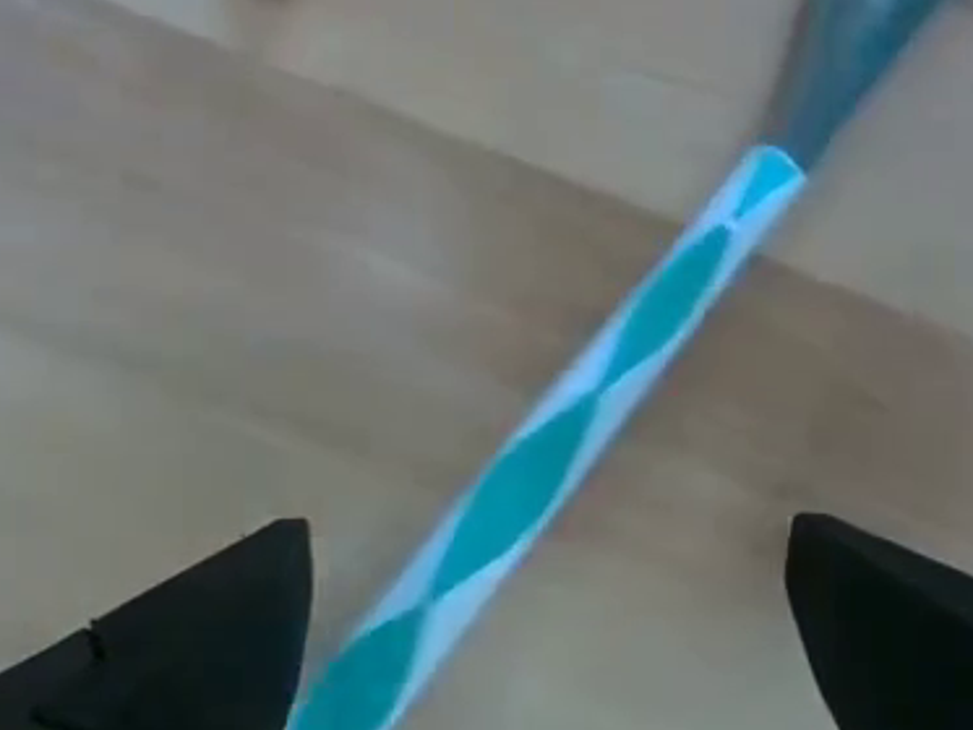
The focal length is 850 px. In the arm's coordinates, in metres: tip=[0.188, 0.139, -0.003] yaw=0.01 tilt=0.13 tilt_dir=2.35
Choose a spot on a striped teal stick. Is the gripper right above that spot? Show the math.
Striped teal stick: pixel (523, 499)
Where the gripper would land: (570, 530)
Offset right in the picture ≈ -0.007 m
Offset up in the picture ≈ 0.006 m
Picture right, in the arm's axes = (cos(yaw), sin(yaw)) = (cos(0.01), sin(0.01)) = (1.000, 0.010)
Picture up, in the arm's axes = (-sin(yaw), cos(yaw)) = (-0.010, 1.000)
Move = offset right × picture right + offset up × picture up = -0.007 × (1.000, 0.010) + 0.006 × (-0.010, 1.000) = (-0.007, 0.006) m
New position = tip + move = (0.188, 0.139) + (-0.007, 0.006) = (0.181, 0.145) m
Length of the move = √((-0.007)² + 0.006²) = 0.009 m
Lined up (within 0.02 m)? 0.009 < 0.02, so yes
